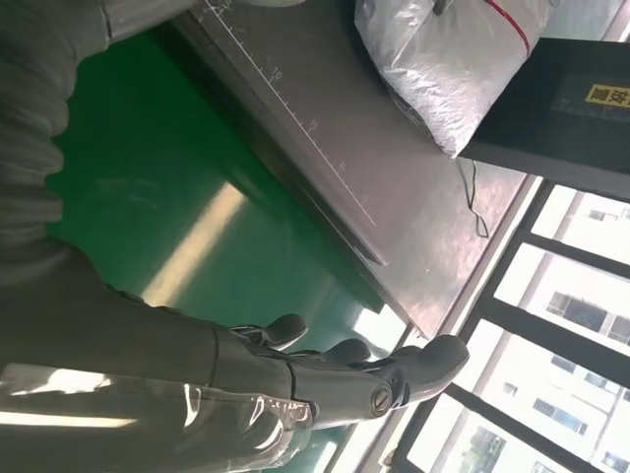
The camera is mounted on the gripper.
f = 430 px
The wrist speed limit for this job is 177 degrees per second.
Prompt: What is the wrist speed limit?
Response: The wrist speed limit is 177 degrees per second.

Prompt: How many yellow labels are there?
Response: One

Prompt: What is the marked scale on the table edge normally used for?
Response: It is normally used for measuring lengths.

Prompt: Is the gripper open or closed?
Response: The gripper is open.

Prompt: Distance to the surface at column 430, row 325 exceeds distance to the surface at column 472, row 87 by how much?
Response: 33.0 cm.

